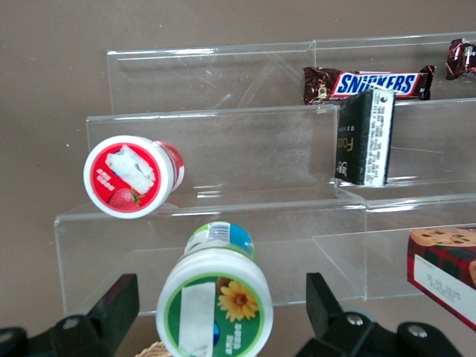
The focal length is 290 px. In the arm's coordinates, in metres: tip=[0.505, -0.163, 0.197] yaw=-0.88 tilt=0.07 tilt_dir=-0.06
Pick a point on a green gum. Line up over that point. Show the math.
Green gum: at (216, 302)
Spot straight below the gripper: (223, 277)
Offset right in the image: about -0.003 m
Offset up in the image: about 0.000 m
Image right, in the arm's axes = (cos(yaw), sin(yaw)) = (cos(-0.88), sin(-0.88)) = (0.637, -0.771)
Image up, in the arm's axes = (-sin(yaw), cos(yaw)) = (0.771, 0.637)
Move = offset right * image right + offset up * image up = -0.003 * (0.637, -0.771) + 0.000 * (0.771, 0.637) = (-0.002, 0.002) m
New position = tip + move = (0.505, -0.163) + (-0.002, 0.002) = (0.503, -0.161) m
Distance to move = sqrt((-0.002)^2 + 0.002^2) = 0.003 m
Lined up before moving (within 0.02 m)? 0.003 < 0.02, so yes
